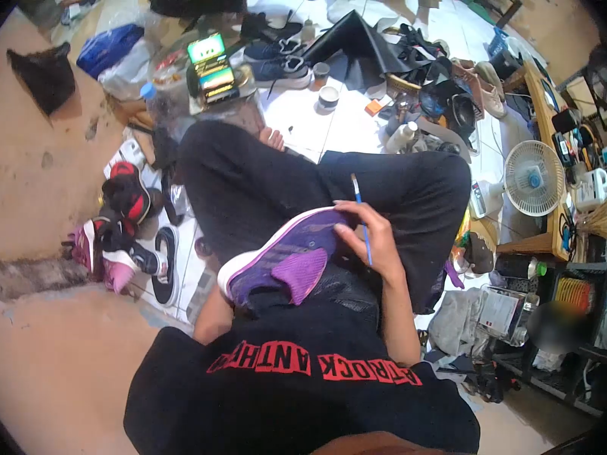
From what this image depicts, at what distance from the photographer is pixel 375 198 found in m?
0.43

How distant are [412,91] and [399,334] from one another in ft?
2.31

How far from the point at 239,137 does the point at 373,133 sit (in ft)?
1.64

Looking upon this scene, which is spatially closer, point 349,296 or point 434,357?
point 349,296

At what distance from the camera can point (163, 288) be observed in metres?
0.61

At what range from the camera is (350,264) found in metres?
0.44

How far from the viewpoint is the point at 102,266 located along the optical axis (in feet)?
1.67

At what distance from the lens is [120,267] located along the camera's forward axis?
1.606 ft

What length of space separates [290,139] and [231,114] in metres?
0.23

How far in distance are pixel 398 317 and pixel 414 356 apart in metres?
0.12

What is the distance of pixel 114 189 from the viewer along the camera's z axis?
44.2cm

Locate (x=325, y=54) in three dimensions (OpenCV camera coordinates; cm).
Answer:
(8.7, -64.8, 69.3)

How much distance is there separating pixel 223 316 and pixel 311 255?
239mm

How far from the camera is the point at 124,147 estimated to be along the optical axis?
0.62 metres

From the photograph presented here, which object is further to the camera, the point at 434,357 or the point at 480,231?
the point at 480,231

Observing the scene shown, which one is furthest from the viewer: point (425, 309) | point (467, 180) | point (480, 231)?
point (480, 231)

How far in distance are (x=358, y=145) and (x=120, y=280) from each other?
2.632 feet

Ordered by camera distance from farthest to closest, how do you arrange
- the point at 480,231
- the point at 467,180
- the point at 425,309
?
the point at 480,231, the point at 425,309, the point at 467,180

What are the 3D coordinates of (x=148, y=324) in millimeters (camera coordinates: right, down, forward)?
(-422, 270, 492)

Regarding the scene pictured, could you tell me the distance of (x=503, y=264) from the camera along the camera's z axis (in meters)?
0.62

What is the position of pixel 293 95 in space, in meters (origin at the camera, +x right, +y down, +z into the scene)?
(-0.030, -0.439, 0.685)

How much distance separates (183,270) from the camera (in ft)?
2.17

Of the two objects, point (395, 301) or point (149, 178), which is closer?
point (395, 301)
